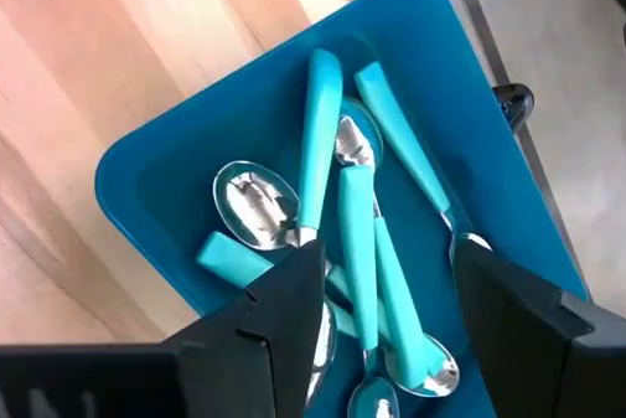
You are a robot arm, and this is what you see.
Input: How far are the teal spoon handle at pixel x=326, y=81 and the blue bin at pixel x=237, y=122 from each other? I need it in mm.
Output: 53 millimeters
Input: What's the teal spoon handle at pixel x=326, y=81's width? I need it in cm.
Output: 1.7 centimeters
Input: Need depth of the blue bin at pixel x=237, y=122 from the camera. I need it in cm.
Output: 21.7 centimeters
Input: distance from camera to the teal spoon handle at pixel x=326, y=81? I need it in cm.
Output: 22.2 centimeters
